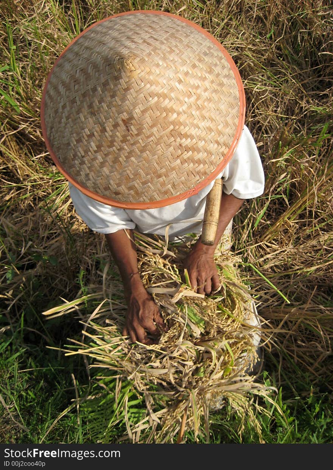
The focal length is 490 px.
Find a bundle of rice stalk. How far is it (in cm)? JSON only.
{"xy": [179, 352], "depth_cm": 131.2}
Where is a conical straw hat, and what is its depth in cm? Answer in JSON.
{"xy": [142, 109], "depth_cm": 96.4}
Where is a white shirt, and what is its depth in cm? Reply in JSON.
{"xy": [183, 210], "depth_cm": 137.1}
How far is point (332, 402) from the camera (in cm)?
160.8
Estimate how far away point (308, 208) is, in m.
1.850
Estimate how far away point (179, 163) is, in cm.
101.6
